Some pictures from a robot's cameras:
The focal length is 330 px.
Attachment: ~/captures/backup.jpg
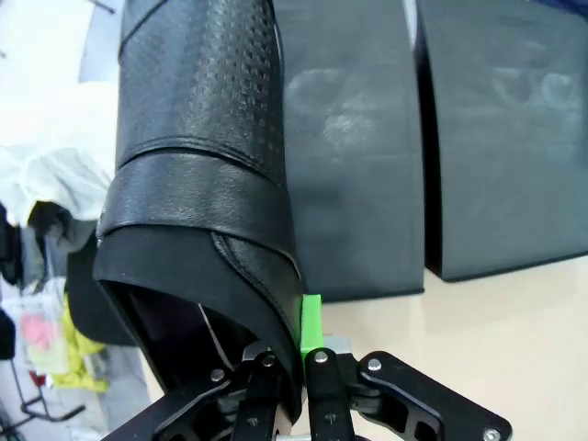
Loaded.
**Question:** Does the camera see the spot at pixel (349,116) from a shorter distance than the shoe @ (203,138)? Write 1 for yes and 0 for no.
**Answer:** 0

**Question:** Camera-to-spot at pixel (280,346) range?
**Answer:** I'd say 9.8 cm.

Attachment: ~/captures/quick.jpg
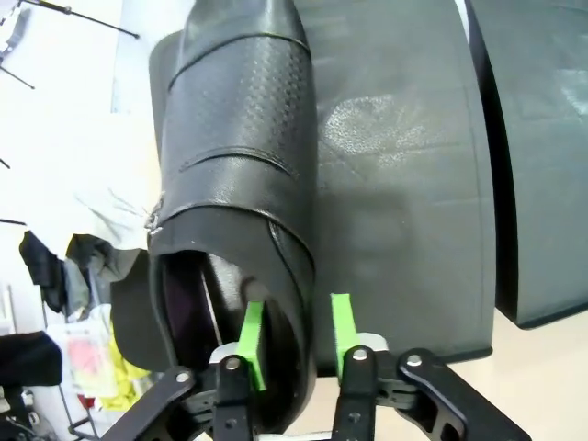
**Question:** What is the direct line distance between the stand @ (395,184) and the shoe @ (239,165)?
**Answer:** Roughly 9.9 cm.

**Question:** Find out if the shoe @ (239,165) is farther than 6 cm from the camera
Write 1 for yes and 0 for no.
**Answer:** 1

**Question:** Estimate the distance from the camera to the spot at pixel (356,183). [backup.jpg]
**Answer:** Approximately 23.8 cm.

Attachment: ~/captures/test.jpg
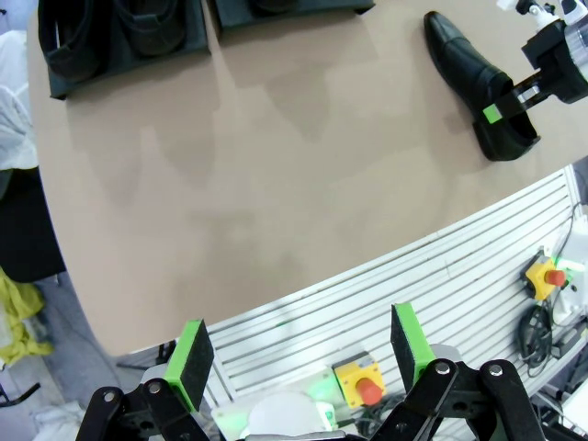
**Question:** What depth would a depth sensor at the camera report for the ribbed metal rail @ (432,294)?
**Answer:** Maybe 61.7 cm.

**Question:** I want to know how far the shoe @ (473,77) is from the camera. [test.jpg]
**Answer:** It's roughly 40.9 cm from the lens.

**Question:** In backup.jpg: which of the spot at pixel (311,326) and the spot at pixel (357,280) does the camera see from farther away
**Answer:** The spot at pixel (357,280) lies farther out.

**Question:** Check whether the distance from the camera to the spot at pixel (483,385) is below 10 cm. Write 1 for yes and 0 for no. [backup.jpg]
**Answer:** 0

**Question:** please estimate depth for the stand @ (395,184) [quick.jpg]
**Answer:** Somewhere near 18.9 cm.

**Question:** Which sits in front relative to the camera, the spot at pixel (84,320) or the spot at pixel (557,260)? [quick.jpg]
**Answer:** The spot at pixel (557,260) is closer to the camera.

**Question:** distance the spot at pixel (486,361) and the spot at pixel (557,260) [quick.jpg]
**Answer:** It comes to 12.0 cm.

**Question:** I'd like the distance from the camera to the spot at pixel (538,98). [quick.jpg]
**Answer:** I'd say 16.3 cm.

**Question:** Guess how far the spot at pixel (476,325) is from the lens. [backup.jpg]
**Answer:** The spot at pixel (476,325) sits about 30.5 cm away.

